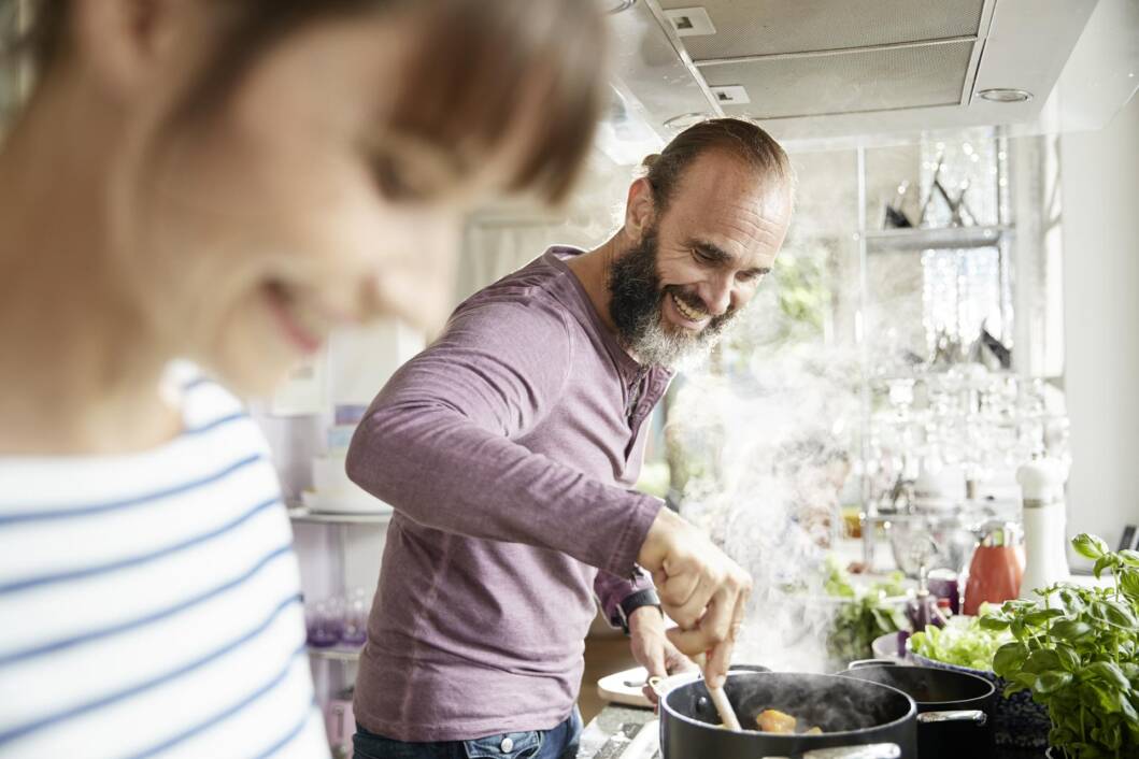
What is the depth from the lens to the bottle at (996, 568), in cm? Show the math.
Edge pixels: (994, 520), (975, 615)
True span parallel to the image plane ≈ 16.5 cm
Span in pixels = √((994 - 975)² + (615 - 520)²) = 97 px
Focal length ≈ 1070 px
Depth = focal length × true span / span in pixels = 1070 × 16.5 / 97 = 182.0 cm
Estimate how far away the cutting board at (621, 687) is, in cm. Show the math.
Edge pixels: (596, 686), (646, 686)
True span parallel to the image plane ≈ 7.3 cm
Span in pixels = 646 - 596 = 50 px
Depth = focal length × true span / span in pixels = 1070 × 7.3 / 50 = 156.2 cm
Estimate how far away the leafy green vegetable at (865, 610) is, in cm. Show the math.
Edge pixels: (840, 558), (840, 663)
True span parallel to the image plane ≈ 18.2 cm
Span in pixels = 663 - 558 = 105 px
Depth = focal length × true span / span in pixels = 1070 × 18.2 / 105 = 185.5 cm
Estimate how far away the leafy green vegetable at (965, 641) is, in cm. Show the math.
Edge pixels: (907, 644), (1002, 606)
True span parallel to the image plane ≈ 13.5 cm
Span in pixels = √((1002 - 907)² + (644 - 606)²) = 102 px
Depth = focal length × true span / span in pixels = 1070 × 13.5 / 102 = 141.6 cm
